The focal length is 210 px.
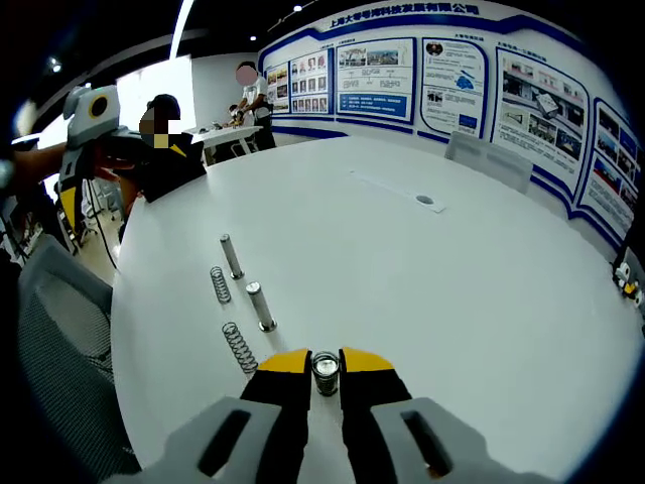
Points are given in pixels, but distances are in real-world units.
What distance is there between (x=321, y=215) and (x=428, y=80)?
2185mm

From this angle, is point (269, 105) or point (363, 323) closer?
point (363, 323)

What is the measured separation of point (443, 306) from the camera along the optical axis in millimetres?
206

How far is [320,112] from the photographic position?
9.022ft

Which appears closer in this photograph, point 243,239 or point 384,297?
point 384,297

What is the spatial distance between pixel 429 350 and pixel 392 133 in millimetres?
2497

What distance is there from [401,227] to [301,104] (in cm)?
359.9

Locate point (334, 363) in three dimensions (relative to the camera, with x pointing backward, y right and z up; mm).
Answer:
(-110, 4, -66)

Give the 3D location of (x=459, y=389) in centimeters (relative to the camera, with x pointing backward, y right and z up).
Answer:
(-13.0, 11.8, -12.4)

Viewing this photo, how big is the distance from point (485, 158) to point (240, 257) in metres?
0.997

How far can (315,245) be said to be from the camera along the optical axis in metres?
0.292

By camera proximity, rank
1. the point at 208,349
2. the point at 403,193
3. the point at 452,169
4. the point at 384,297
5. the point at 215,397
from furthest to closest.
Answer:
the point at 452,169
the point at 403,193
the point at 384,297
the point at 208,349
the point at 215,397

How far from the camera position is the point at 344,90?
224.0 centimetres

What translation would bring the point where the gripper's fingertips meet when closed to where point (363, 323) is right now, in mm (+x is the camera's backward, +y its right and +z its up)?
(-70, 32, -10)

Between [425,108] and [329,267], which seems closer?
[329,267]

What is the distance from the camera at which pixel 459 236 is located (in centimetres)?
31.3

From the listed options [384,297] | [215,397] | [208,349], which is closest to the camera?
[215,397]

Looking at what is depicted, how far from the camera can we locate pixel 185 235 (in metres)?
0.318

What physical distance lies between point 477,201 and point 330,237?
16.83 inches

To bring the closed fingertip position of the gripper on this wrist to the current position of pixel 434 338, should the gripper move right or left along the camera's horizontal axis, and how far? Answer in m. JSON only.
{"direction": "right", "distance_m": 0.102}

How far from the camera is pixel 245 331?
186mm

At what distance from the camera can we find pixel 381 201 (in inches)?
15.90

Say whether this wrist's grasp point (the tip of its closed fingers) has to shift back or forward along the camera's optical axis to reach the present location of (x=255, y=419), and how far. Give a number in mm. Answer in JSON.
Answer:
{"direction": "back", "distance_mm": 81}

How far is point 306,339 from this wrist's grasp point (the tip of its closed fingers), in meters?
0.064

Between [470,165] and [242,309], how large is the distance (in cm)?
101.5

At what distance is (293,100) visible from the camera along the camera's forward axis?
3.055 m

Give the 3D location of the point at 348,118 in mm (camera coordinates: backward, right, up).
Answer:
(-2456, 293, 1760)
